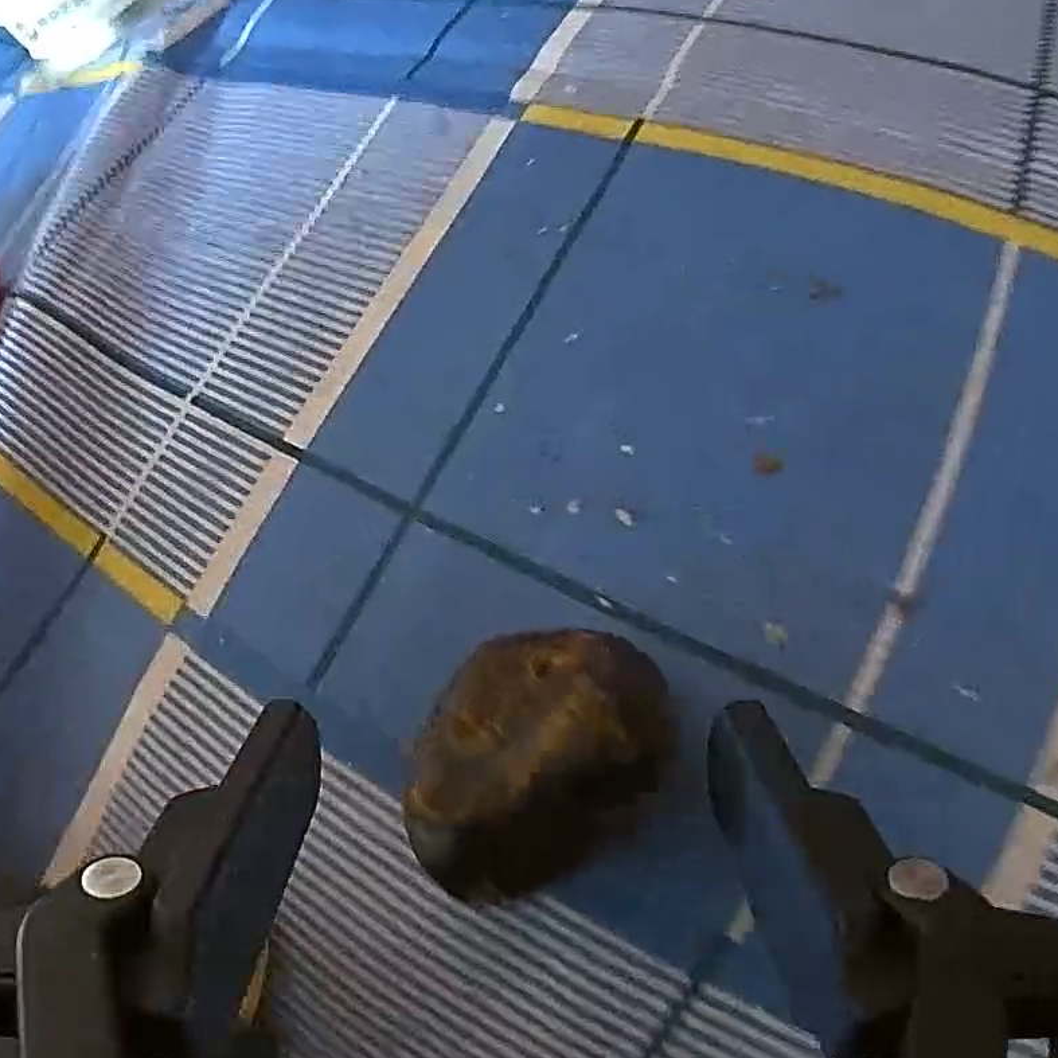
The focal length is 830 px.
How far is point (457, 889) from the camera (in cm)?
11.3
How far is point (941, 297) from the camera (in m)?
0.15
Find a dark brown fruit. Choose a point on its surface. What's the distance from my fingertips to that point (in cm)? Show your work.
Where the fingertips would meet: pixel (518, 721), depth ≈ 12.9 cm
Dark brown fruit: pixel (547, 734), depth ≈ 11.5 cm
Ahead = object depth − fingertip depth = 11.5 − 12.9 = -1.4 cm
Right of the fingertips ≈ 0.4 cm
Down from the fingertips ≈ -0.2 cm
Total distance = √(ahead² + right² + down²) = √((-1.4)² + 0.4² + (-0.2)²) = 1.5 cm
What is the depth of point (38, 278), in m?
0.23
